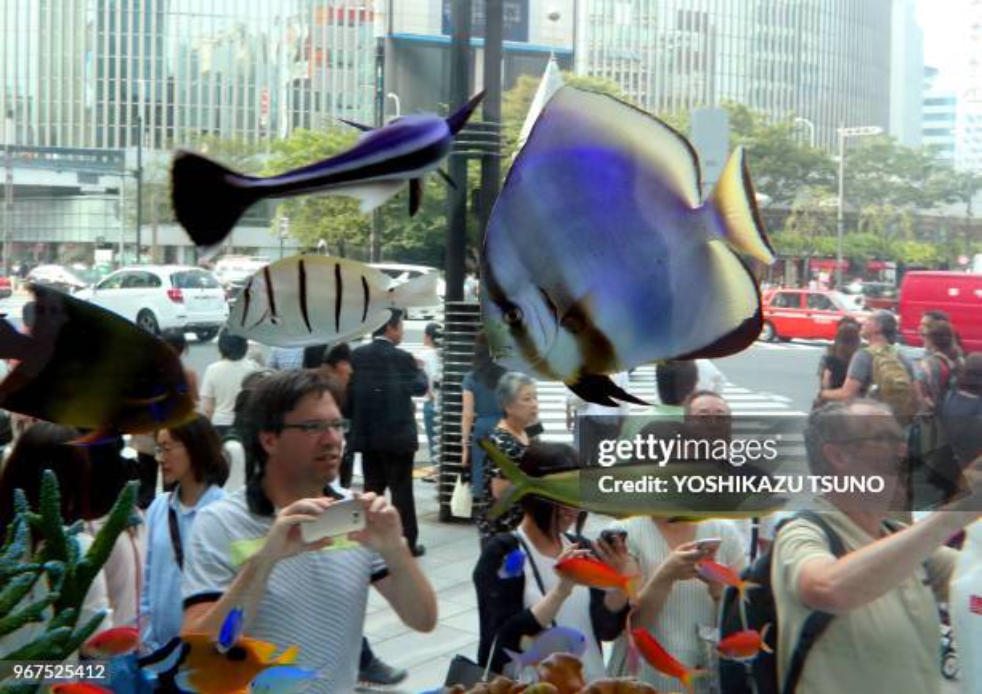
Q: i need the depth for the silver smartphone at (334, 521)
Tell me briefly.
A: 3.39 m from the camera.
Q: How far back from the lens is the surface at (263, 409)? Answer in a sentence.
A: I'd say 3.64 m.
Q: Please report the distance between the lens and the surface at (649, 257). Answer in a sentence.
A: It's about 3.31 m away.
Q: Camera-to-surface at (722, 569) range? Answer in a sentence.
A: The camera is 3.53 m from the surface at (722, 569).
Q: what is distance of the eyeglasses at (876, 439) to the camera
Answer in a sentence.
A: The depth is 3.31 m.
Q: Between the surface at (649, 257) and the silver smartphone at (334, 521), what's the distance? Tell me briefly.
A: About 0.76 m apart.
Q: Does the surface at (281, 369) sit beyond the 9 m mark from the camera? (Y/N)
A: N
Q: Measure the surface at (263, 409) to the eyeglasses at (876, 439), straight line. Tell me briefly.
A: About 1.21 m apart.
